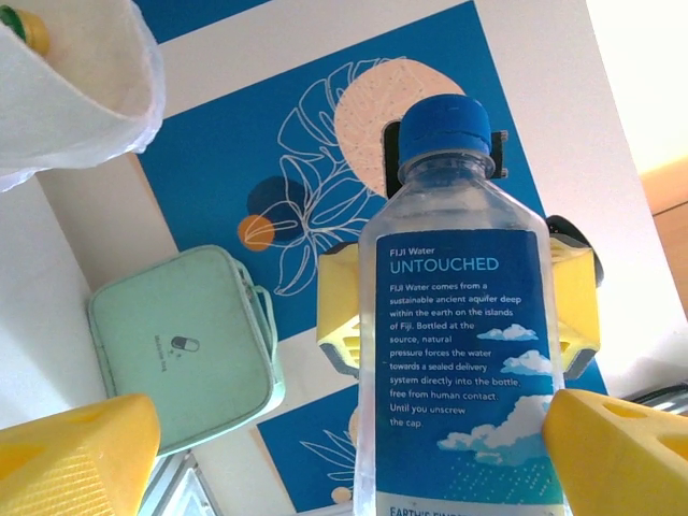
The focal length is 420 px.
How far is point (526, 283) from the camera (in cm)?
10.0
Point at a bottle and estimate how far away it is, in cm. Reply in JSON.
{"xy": [462, 375], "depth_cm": 9.3}
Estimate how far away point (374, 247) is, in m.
0.110
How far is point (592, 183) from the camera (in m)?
0.746
